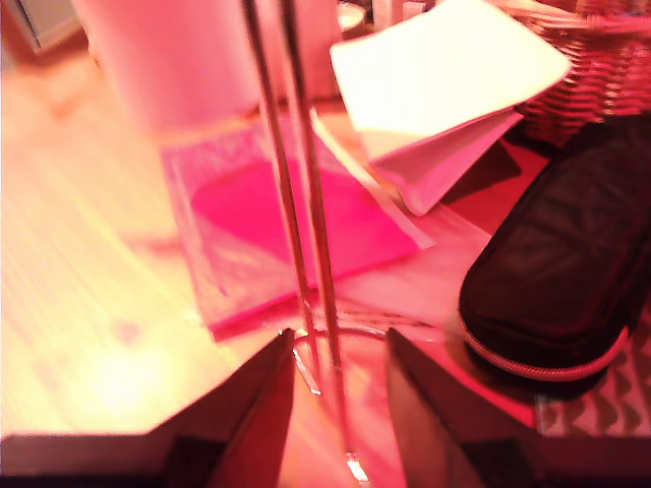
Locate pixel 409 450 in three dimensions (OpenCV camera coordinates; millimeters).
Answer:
(18, 47, 105)

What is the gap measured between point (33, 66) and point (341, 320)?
2.246ft

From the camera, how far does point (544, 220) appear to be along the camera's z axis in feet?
0.888

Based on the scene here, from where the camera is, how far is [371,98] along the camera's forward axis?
1.277 ft

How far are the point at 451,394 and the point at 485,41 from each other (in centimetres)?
35.7

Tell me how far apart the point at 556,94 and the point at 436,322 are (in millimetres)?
220

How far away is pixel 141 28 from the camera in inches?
11.76

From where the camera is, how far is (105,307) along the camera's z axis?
1.046 feet

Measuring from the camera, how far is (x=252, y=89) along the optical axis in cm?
37.3

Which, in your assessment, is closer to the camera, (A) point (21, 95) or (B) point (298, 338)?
(B) point (298, 338)

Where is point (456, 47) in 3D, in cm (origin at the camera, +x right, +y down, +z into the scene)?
(10.4, -16.8, 39.0)

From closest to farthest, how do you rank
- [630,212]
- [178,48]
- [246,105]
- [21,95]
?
[630,212] < [178,48] < [246,105] < [21,95]

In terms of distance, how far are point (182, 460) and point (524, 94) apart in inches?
12.72

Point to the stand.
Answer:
(320, 224)

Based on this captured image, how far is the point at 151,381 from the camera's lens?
27.2 centimetres

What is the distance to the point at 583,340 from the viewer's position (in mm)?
208

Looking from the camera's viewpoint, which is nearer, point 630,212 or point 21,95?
point 630,212

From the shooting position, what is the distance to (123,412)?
258 mm
